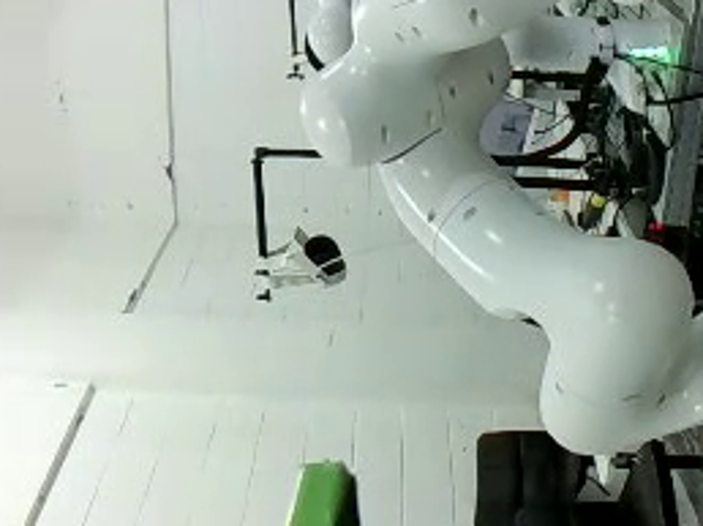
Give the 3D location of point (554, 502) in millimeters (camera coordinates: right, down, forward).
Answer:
(622, 753, 2980)

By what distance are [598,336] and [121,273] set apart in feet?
11.82

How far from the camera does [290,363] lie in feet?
12.26

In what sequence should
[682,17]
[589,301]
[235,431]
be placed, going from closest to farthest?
[589,301]
[682,17]
[235,431]

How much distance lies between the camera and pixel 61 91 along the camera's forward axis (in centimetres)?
417.6

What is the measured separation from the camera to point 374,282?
4.36 metres

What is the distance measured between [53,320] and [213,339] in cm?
65.9

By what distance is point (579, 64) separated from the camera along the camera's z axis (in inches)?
74.70

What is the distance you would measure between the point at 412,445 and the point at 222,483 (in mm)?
684

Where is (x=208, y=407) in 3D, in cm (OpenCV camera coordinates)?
(-50.9, 50.5, 343.7)

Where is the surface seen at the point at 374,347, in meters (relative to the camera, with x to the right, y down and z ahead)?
(0.088, 0.331, 3.879)

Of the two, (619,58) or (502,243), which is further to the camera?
(619,58)

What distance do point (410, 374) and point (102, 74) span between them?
184.1 cm

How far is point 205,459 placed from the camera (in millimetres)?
3194

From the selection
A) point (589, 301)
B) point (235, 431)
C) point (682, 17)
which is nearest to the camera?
point (589, 301)

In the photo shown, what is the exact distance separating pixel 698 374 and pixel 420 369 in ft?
9.76

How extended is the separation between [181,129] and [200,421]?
146.2 centimetres

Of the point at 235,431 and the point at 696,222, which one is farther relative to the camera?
the point at 235,431

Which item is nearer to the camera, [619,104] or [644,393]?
[644,393]

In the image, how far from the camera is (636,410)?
2.646 feet

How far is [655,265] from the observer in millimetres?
798

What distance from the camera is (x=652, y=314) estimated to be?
78.2 cm

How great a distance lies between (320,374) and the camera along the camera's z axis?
3.68 m
